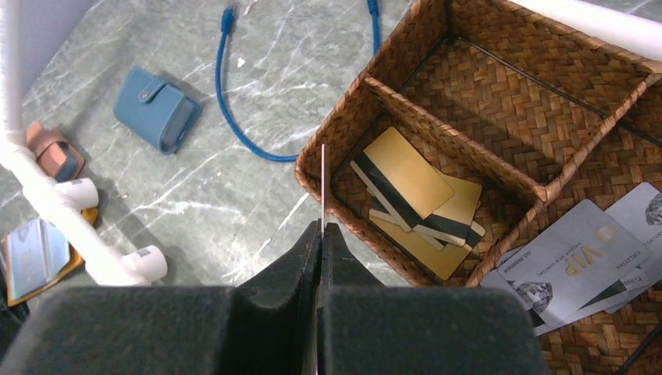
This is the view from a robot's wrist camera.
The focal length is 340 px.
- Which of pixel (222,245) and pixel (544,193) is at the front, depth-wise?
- Pixel (544,193).
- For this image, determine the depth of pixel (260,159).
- 367 millimetres.
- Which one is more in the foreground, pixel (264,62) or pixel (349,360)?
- Pixel (349,360).
